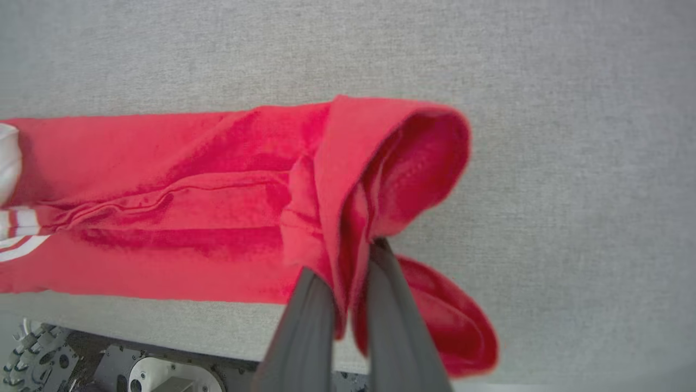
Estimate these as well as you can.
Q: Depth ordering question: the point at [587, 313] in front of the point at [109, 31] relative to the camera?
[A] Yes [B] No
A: [A] Yes
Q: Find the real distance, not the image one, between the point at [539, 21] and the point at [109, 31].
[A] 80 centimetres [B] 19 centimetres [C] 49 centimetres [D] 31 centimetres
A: [D] 31 centimetres
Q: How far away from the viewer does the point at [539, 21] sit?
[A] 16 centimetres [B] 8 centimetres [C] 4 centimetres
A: [A] 16 centimetres
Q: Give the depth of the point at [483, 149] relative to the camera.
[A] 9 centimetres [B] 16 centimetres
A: [B] 16 centimetres
